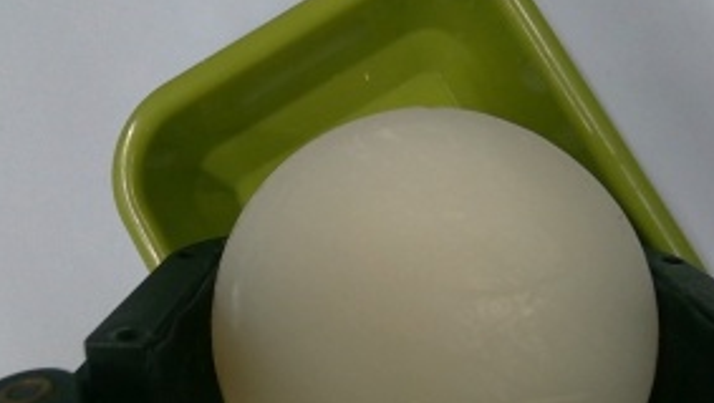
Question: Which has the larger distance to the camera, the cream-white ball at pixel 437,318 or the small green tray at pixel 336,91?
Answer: The small green tray

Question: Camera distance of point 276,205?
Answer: Approx. 3.0 in

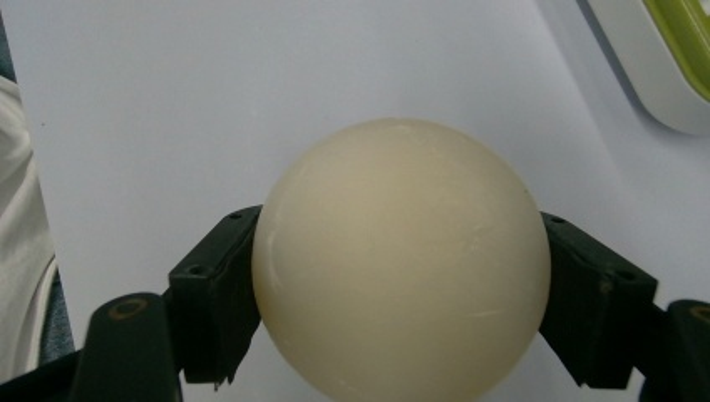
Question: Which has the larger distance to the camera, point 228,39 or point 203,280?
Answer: Point 228,39

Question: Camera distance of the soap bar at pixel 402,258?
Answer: Approx. 2.4 in

